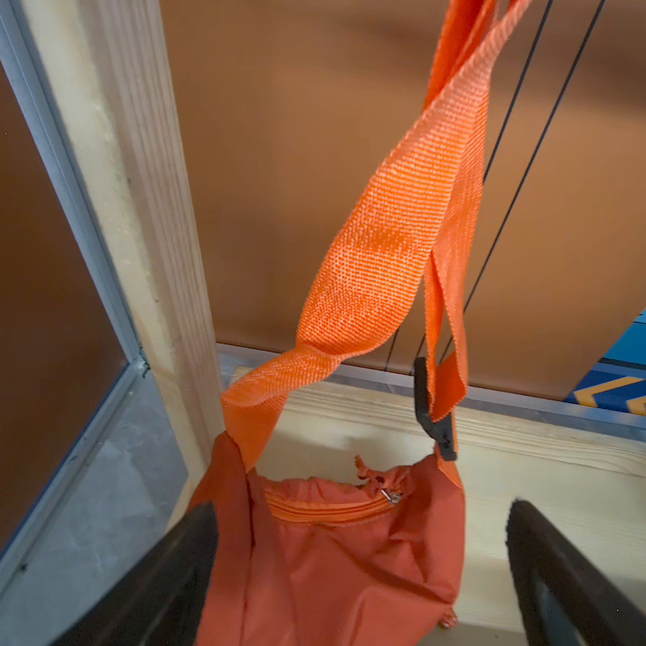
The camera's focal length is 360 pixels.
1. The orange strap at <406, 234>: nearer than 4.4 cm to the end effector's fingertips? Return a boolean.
false
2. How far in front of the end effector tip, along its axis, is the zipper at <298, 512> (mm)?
129 mm from the fingertips.
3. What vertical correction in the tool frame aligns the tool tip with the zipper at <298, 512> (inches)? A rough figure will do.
Shift 7 in down.
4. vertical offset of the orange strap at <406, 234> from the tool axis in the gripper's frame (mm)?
It's 59 mm up.
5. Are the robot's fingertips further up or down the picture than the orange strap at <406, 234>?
In the picture, the robot's fingertips appear further down.
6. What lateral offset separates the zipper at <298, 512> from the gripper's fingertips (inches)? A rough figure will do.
That's 2 in left.
